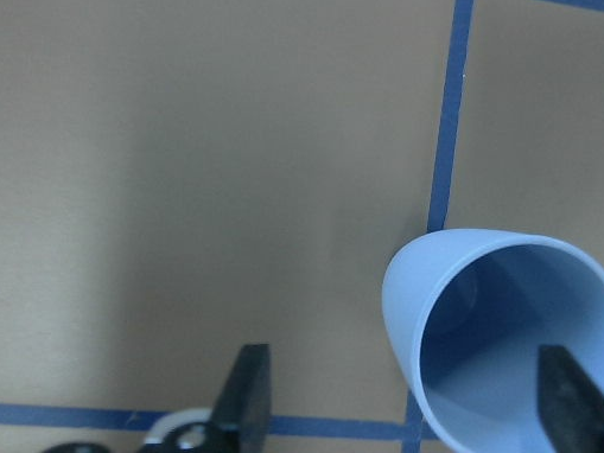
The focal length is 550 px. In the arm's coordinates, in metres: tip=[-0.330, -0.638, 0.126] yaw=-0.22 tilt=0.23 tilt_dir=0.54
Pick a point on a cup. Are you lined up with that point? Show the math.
Cup: pixel (475, 298)
Spot straight below the gripper: (346, 294)
Gap right in the image: about 0.065 m
Gap up in the image: about -0.004 m
Image right, in the arm's axes = (cos(yaw), sin(yaw)) = (cos(-0.22), sin(-0.22)) = (0.976, -0.218)
Image up, in the arm's axes = (-sin(yaw), cos(yaw)) = (0.218, 0.976)
Move = gap right * image right + gap up * image up = 0.065 * (0.976, -0.218) + (-0.004) * (0.218, 0.976) = (0.063, -0.018) m
Goal = tip + move = (-0.330, -0.638) + (0.063, -0.018) = (-0.267, -0.656) m
Length of the move = sqrt(0.063^2 + (-0.018)^2) = 0.066 m
Lined up (within 0.02 m)? 0.066 >= 0.02, so no
